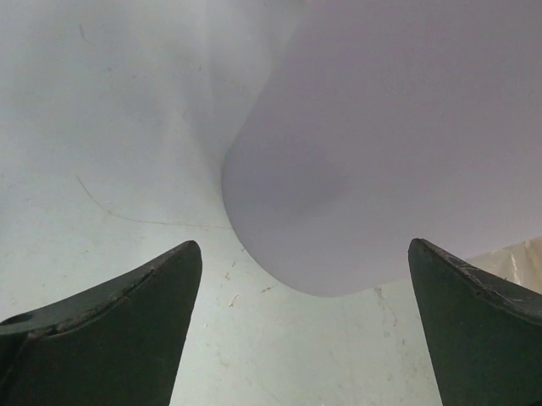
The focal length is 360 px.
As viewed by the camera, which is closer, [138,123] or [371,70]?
[371,70]

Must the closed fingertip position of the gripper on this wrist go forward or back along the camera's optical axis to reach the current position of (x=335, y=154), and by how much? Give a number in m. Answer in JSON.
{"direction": "forward", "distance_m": 0.049}

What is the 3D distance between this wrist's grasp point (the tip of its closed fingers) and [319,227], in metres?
0.092

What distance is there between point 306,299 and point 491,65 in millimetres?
227

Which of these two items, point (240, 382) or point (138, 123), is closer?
point (240, 382)

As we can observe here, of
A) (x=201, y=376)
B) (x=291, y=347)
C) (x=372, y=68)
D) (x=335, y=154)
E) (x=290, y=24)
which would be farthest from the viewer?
(x=290, y=24)

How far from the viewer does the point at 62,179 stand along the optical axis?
0.854 ft

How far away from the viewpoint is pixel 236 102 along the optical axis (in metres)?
0.374

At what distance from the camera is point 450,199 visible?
17.3 centimetres

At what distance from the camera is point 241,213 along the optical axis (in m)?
0.291

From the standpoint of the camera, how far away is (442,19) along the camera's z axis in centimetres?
13.6

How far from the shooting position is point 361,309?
0.329 meters

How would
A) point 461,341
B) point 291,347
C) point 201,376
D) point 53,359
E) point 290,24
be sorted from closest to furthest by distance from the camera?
point 53,359 < point 461,341 < point 201,376 < point 291,347 < point 290,24

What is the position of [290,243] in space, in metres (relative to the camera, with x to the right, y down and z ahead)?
(0.014, 0.029, 0.264)

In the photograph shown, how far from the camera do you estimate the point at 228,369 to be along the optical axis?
25.3 cm

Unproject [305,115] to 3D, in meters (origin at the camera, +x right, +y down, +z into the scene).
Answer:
(0.020, -0.049, 0.203)

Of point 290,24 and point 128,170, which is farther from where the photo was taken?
point 290,24

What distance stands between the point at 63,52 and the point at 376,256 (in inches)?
11.41

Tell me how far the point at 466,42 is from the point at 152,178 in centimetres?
23.3

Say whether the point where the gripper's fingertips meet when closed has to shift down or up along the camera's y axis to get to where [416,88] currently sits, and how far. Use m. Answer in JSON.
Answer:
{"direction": "up", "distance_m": 0.069}

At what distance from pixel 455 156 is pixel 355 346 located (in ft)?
0.687

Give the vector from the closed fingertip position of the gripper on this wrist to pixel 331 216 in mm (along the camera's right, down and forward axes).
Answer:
(25, -10, 76)

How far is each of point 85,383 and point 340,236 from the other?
17.7cm

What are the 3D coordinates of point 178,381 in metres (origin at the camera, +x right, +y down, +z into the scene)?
(-0.058, 0.114, 0.235)

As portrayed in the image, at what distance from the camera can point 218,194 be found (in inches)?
12.37

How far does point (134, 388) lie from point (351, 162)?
0.470 feet

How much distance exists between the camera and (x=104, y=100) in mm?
304
